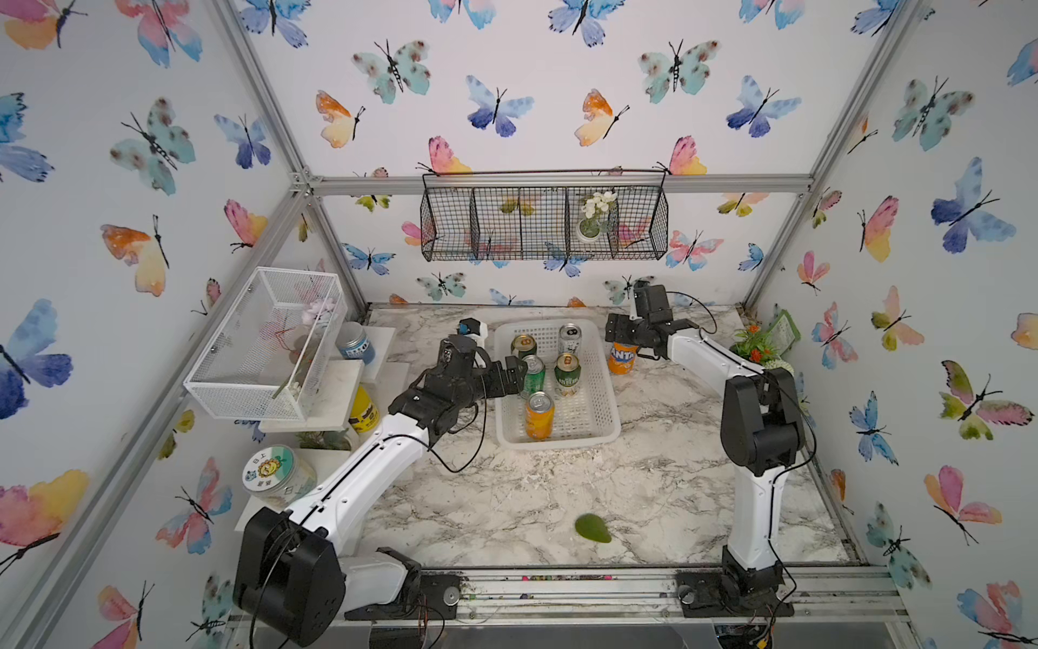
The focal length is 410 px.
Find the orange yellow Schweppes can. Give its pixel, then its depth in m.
(540, 406), 0.886 m
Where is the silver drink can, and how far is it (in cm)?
(570, 334), 97.5 cm
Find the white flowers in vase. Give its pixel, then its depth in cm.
(589, 229), 97.6 cm
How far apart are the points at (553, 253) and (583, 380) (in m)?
0.35
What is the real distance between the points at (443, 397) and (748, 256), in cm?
94.6
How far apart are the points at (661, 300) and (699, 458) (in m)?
0.39
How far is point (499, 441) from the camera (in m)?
0.85
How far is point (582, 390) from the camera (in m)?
1.04
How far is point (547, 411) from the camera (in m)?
0.88
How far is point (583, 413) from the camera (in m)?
1.00
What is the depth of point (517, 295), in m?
1.24
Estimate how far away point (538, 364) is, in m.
0.96
